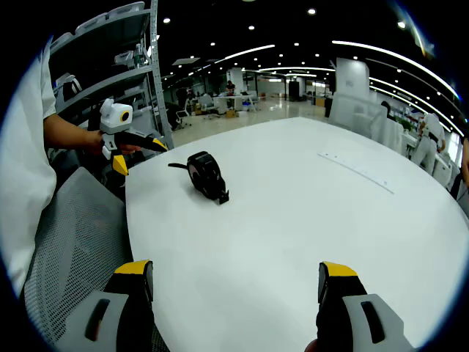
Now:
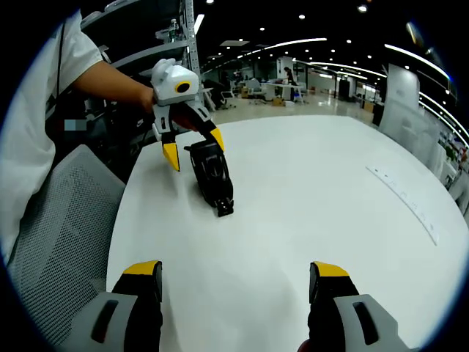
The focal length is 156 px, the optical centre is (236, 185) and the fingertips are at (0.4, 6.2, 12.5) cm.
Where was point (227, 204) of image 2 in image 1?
[224, 194]
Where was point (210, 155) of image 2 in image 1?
[208, 161]
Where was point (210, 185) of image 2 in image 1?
[209, 183]
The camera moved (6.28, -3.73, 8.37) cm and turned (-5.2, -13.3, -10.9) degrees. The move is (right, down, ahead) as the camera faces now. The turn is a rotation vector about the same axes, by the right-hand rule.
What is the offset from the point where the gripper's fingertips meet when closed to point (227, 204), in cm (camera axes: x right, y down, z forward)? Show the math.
Match in image 1: (224, 194)
Lens distortion: small
With the camera's turn undone = (224, 194) rotated by (5.2, 13.3, 10.9) degrees = (260, 181)
Disparity in x = 260 - 227 = 33 px
Pixels from centre = 260 - 236 = 24 px
Depth = (focal length * move right - pixels from centre * move ahead) / disparity = (156 * 6.28 - 24 * 8.37) / 33 = (979.68 - 200.88) / 33 = 778.8 / 33 = 23.6 cm
Right of the camera ≈ -1.5 cm
Down from the camera ≈ 2.8 cm
From the fingertips = (right, down, depth) - fingertips = (-1.5, 2.8, 23.6) - (0.4, 6.2, 12.5) = (-1.9, -3.4, 11.1) cm
Between the fingers? no
